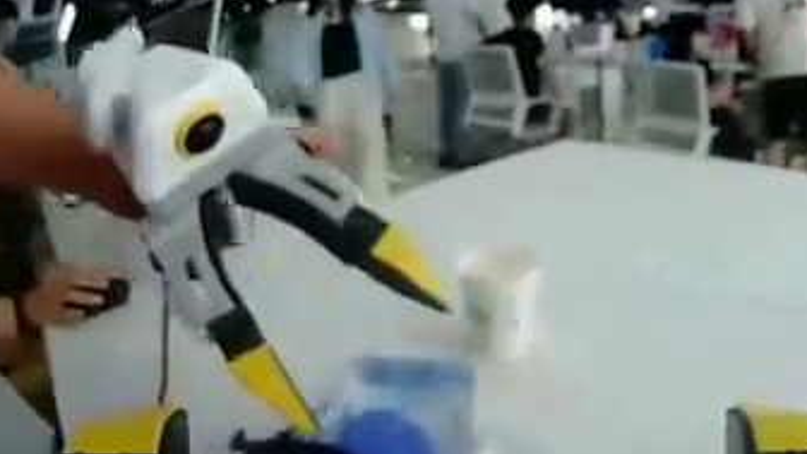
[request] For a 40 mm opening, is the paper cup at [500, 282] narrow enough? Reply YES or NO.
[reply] NO
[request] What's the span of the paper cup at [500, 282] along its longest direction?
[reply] approx. 9.1 cm
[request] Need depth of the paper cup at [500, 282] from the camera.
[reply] approx. 39.1 cm
